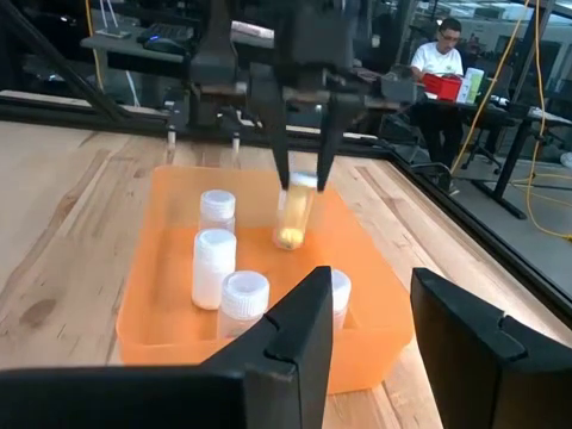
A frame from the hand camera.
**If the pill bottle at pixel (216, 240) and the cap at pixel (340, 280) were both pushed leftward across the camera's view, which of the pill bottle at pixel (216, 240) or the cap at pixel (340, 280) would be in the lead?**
The pill bottle.

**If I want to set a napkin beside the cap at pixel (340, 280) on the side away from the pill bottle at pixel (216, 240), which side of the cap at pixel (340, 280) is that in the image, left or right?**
Right.

